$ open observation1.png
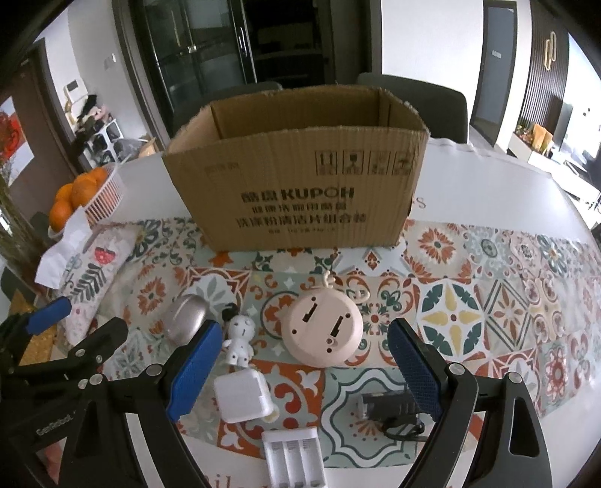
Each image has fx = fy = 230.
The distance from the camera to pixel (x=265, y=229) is 24.2 centimeters.
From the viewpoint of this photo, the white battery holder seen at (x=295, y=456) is 14.3 centimeters away.
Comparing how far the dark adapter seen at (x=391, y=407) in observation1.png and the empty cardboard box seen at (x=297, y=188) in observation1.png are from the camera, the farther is the empty cardboard box.
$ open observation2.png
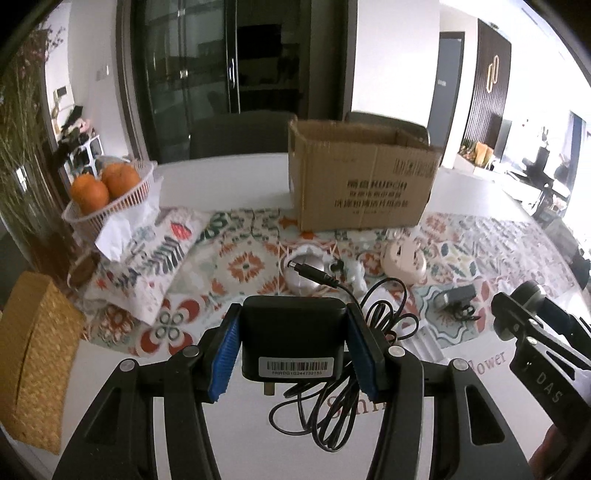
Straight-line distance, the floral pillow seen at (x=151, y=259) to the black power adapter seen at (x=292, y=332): 23.9 centimeters.
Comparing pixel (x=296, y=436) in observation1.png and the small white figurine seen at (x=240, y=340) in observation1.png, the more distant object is the small white figurine seen at (x=240, y=340) in observation1.png.
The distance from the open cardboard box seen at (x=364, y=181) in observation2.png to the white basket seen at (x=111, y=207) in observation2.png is 44.7 centimeters.
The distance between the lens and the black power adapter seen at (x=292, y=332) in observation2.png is 10.1 centimeters.
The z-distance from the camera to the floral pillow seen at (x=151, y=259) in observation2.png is 25.4 centimeters.
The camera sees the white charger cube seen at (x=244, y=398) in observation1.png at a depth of 15.9 centimeters.
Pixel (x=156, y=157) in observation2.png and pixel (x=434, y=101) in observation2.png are 377.5 centimeters apart.
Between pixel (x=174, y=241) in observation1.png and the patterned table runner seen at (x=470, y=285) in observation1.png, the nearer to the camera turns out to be the patterned table runner seen at (x=470, y=285) in observation1.png.
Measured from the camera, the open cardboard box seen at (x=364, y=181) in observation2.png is 31.0 centimeters away.
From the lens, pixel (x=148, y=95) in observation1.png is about 103.0 centimeters away.
